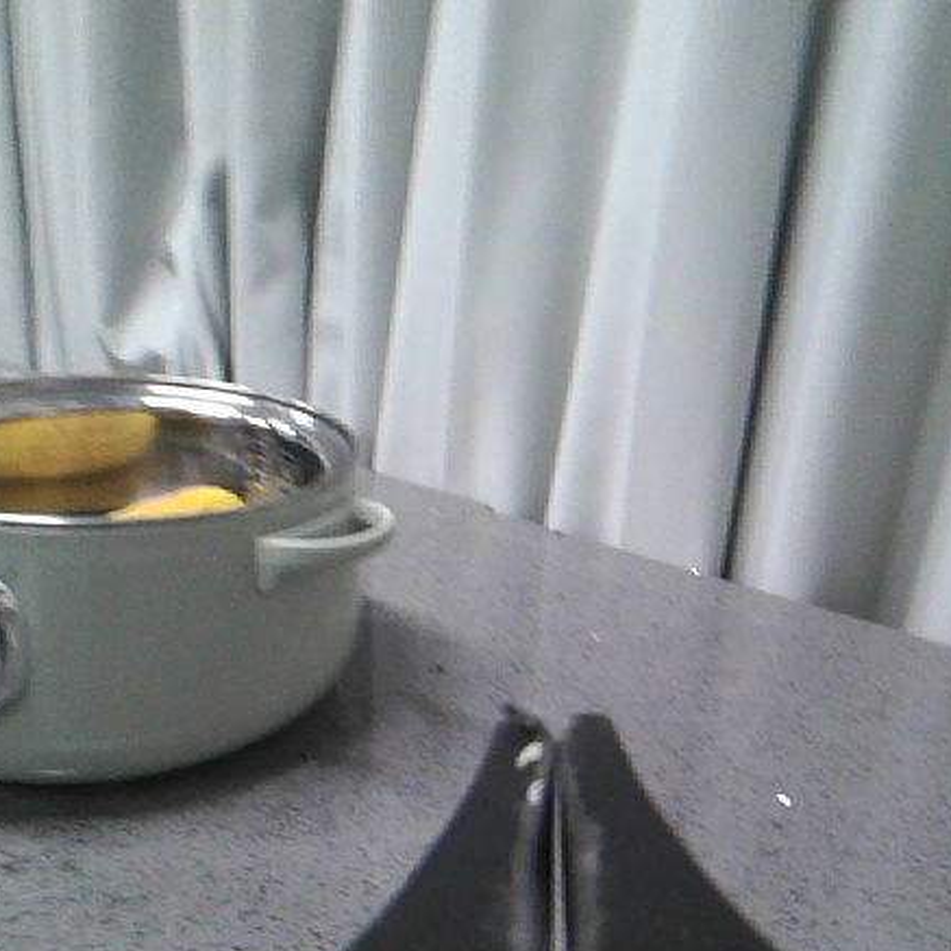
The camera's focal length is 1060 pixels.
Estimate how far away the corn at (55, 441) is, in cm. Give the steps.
Physical size ≈ 3.4 cm
Edge pixels: (53, 416), (60, 477)
Size in pixels = √((60 - 53)² + (477 - 416)²) = 61 px
Distance from the camera = focal length · physical size / size in pixels = 1060 · 3.4 / 61 = 59.1 cm
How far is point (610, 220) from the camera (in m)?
0.761
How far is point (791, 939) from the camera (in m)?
0.434
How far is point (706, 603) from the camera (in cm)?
74.0
